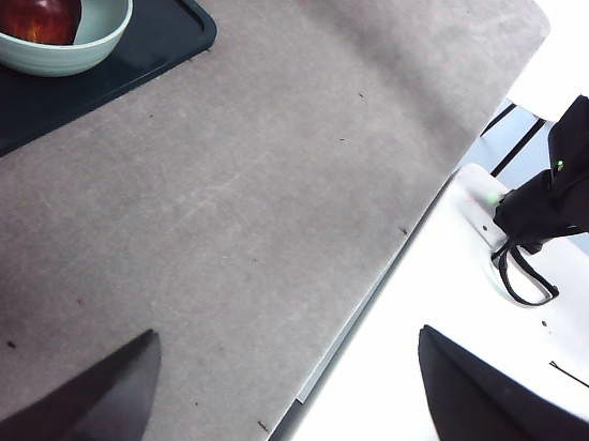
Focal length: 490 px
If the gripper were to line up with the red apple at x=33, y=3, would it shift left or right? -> left
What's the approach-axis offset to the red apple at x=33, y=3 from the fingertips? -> 25.4 centimeters
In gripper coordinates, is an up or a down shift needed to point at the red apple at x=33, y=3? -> up
